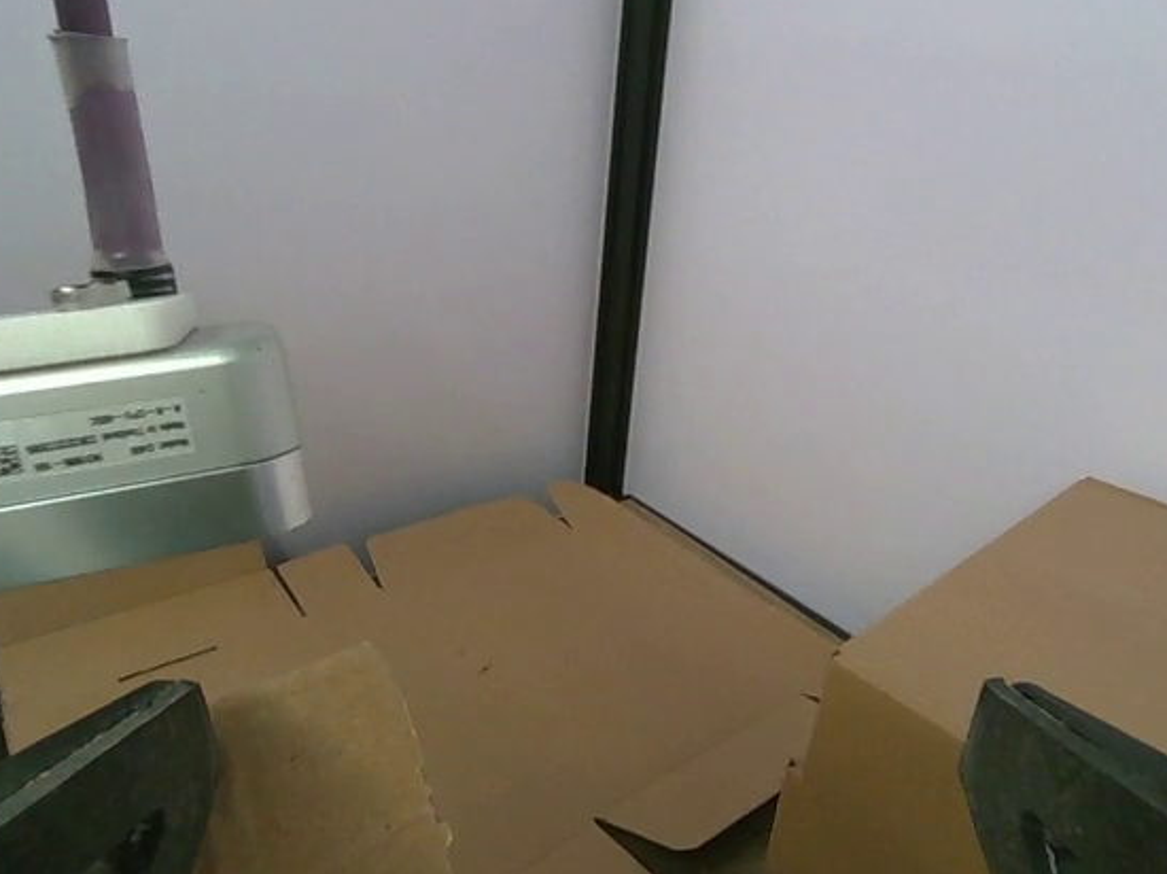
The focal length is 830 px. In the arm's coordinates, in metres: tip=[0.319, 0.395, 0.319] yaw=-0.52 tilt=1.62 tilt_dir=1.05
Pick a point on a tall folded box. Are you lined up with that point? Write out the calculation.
Tall folded box: pixel (1047, 667)
Going straight down, the gripper lands: below the picture
Offset right in the picture ≈ 0.179 m
Offset up in the picture ≈ 0.174 m
Picture right, in the arm's axes = (cos(yaw), sin(yaw)) = (cos(-0.52), sin(-0.52)) = (0.868, -0.497)
Picture up, in the arm's axes = (-sin(yaw), cos(yaw)) = (0.497, 0.868)
Move = offset right * picture right + offset up * picture up = 0.179 * (0.868, -0.497) + 0.174 * (0.497, 0.868) = (0.242, 0.062) m
Goal = tip + move = (0.319, 0.395) + (0.242, 0.062) = (0.561, 0.457) m
Length of the move = sqrt(0.242^2 + 0.062^2) = 0.250 m
Lined up (within 0.02 m)? 0.250 >= 0.02, so no
